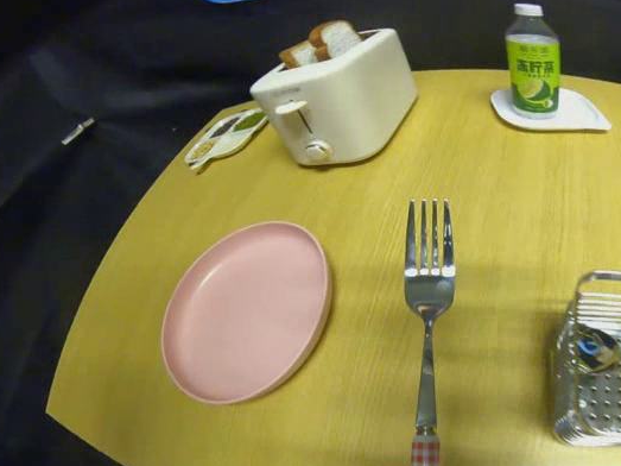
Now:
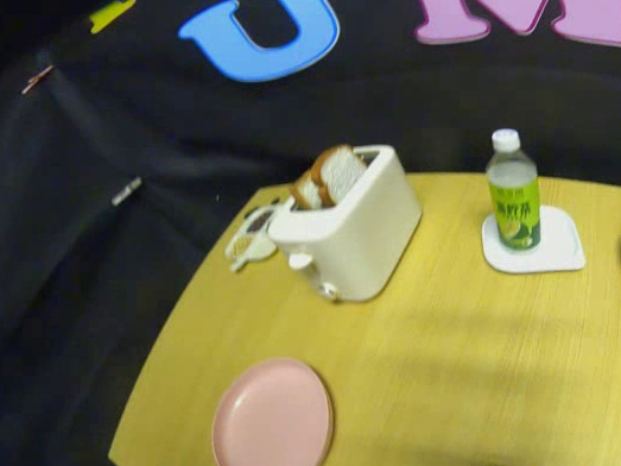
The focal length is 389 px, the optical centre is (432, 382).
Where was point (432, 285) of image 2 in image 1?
[442, 145]
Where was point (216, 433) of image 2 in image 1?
[168, 333]
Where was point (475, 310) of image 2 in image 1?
[500, 162]
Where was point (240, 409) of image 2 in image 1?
[202, 294]
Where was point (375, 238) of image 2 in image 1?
[377, 94]
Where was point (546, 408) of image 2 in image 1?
[614, 249]
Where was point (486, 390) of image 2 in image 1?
[535, 232]
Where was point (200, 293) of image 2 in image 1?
[153, 205]
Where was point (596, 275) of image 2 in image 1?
out of view
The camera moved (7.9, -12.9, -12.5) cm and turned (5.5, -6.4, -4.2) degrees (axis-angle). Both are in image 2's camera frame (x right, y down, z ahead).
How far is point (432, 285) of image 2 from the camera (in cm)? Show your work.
In image 1: (442, 145)
Lens distortion: too large to triangulate
Estimated depth ~ 53.9 cm
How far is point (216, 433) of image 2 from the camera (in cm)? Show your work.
In image 1: (168, 333)
Lens distortion: too large to triangulate
Estimated depth ~ 49.9 cm
